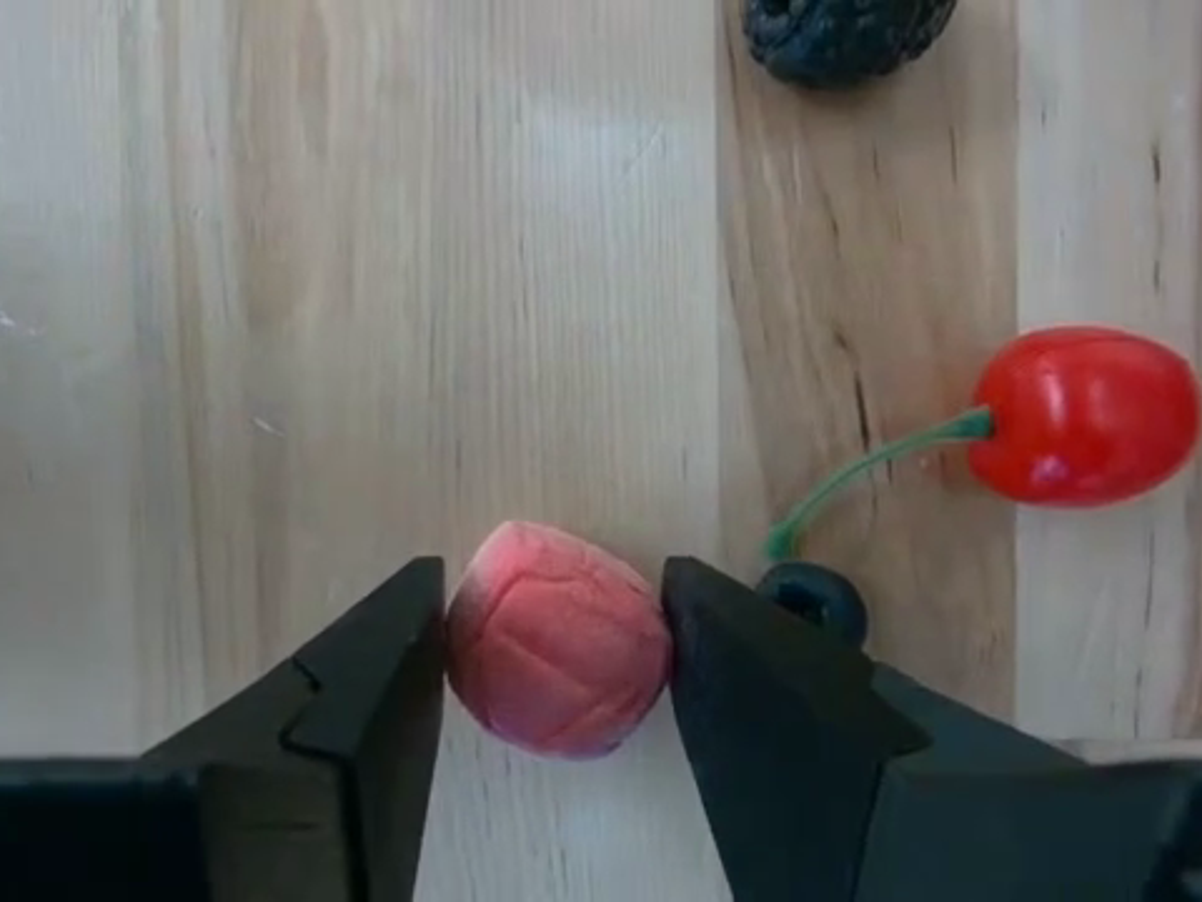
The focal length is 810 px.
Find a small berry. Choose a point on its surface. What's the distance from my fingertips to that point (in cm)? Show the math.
Where the fingertips would meet: at (570, 600), depth ≈ 11.0 cm
Small berry: at (557, 637), depth ≈ 9.6 cm
Ahead = object depth - fingertip depth = 9.6 - 11.0 = -1.4 cm
Right of the fingertips ≈ -0.3 cm
Down from the fingertips ≈ 0.2 cm
Total distance = sqrt(ahead^2 + right^2 + down^2) = sqrt((-1.4)^2 + (-0.3)^2 + 0.2^2) = 1.4 cm
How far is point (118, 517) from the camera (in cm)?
12.1
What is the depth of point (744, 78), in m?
0.117
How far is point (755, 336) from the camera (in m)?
0.118
